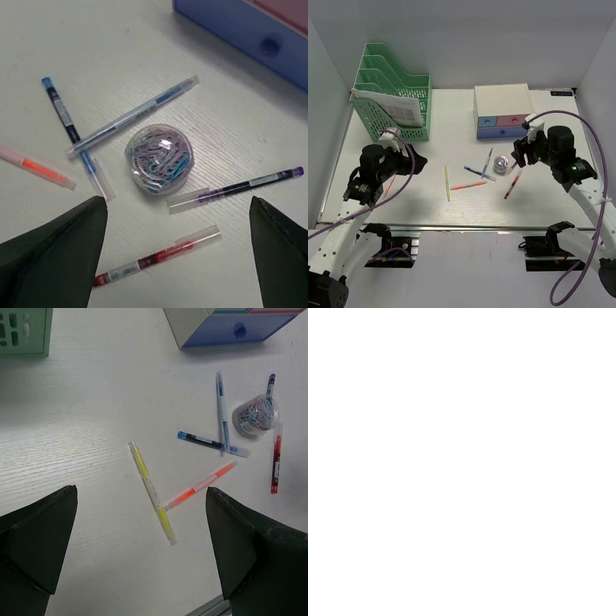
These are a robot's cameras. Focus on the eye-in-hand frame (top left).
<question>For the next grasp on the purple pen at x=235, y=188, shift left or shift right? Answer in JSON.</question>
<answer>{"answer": "right"}</answer>
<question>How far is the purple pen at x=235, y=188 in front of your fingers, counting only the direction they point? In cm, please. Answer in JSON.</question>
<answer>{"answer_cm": 11.8}</answer>
